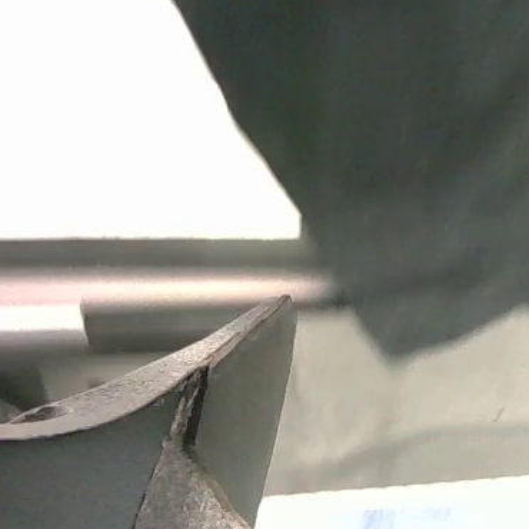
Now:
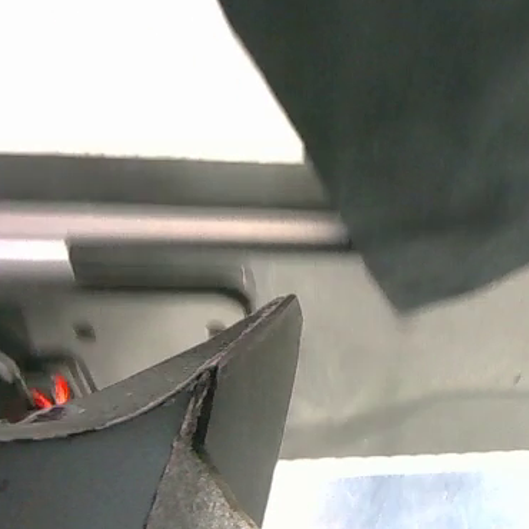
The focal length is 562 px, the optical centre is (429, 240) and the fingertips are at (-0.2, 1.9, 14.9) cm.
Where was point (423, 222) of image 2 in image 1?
[410, 276]
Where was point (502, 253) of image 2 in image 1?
[484, 301]
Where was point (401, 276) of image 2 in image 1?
[391, 325]
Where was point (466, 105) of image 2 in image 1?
[446, 179]
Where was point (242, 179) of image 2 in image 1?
[246, 253]
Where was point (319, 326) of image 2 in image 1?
[315, 374]
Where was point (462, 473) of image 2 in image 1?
[451, 502]
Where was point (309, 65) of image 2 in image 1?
[305, 150]
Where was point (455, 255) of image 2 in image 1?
[441, 305]
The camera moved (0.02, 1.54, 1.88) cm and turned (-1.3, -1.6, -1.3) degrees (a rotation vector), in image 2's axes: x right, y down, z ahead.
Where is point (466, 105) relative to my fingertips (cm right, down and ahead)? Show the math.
In image 1: (446, 179)
Lens distortion: small
With the camera's turn undone = (446, 179) rotated by (1.3, 1.6, 1.3) degrees = (463, 167)
Disparity in y = 167 - 105 = 62 px
Pixels from centre = 167 - 240 = -73 px
Depth = (focal length * move down - pixels from centre * move ahead) / disparity = (562 * 1.54 - (-73) * 1.88) / 62 = (865.48 - (-137.24)) / 62 = 1002.72 / 62 = 16.2 cm
Right of the camera = (x - centre x) * depth / focal length = (466 - 429) * 16.2 / 562 = 1.1 cm
Down from the camera = (y - centre y) * depth / focal length = (105 - 240) * 16.2 / 562 = -3.9 cm
Offset = (right, down, depth) - fingertips = (1.1, -3.9, 16.2) - (-0.2, 1.9, 14.9) = (1.3, -5.8, 1.3) cm
Would closing now pinch that exact spot? no
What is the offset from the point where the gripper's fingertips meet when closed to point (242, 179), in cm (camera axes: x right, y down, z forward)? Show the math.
In image 1: (246, 253)
Lens distortion: small
With the camera's turn undone = (246, 253) rotated by (1.3, 1.6, 1.3) degrees = (263, 236)
Disparity in y = 236 - 179 = 57 px
Pixels from centre = 236 - 240 = -4 px
Depth = (focal length * move down - pixels from centre * move ahead) / disparity = (562 * 1.54 - (-4) * 1.88) / 57 = (865.48 - (-7.52)) / 57 = 873 / 57 = 15.3 cm
Right of the camera = (x - centre x) * depth / focal length = (242 - 429) * 15.3 / 562 = -5.1 cm
Down from the camera = (y - centre y) * depth / focal length = (179 - 240) * 15.3 / 562 = -1.7 cm
Offset = (right, down, depth) - fingertips = (-5.1, -1.7, 15.3) - (-0.2, 1.9, 14.9) = (-4.9, -3.6, 0.4) cm
Would closing now pinch that exact spot? no
